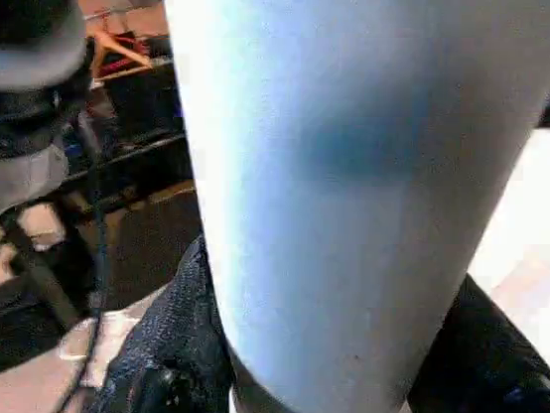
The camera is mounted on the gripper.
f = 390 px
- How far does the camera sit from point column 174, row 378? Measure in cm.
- about 6.0 cm
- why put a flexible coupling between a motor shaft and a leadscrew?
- It takes up small misalignments between the two shafts so the bearings don't get side-loaded.
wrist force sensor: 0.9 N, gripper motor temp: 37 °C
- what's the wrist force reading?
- The wrist force sensor reads 0.9 N.
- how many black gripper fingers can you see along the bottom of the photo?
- Two black fingers are visible, one on the left and one on the right.
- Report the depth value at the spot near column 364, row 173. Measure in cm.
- about 4.1 cm
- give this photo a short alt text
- Close-up of a pale cylinder with a blurry blue mark
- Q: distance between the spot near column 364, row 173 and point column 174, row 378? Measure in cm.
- about 4.4 cm
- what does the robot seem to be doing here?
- Gripping or handling a cylindrical object
